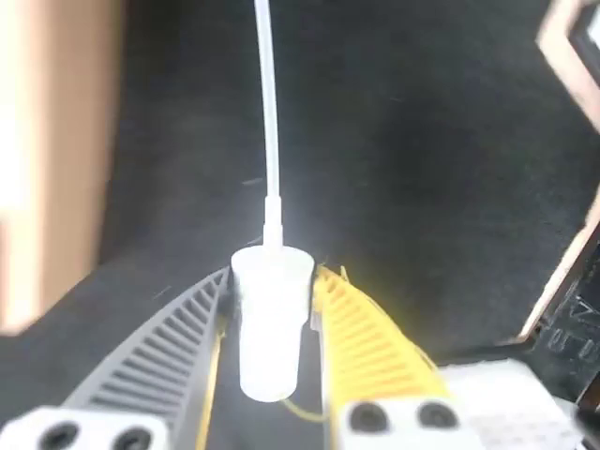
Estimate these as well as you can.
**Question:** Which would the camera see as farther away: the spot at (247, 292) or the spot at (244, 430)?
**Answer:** the spot at (244, 430)

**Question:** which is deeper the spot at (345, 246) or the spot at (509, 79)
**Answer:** the spot at (345, 246)

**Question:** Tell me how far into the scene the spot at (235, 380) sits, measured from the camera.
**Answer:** 241 mm

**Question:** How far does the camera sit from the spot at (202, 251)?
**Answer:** 221 mm

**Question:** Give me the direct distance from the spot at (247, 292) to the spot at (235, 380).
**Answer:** 136 mm

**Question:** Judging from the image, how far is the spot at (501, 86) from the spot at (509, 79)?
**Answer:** 4 mm

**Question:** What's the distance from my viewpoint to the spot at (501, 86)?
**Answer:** 186 mm

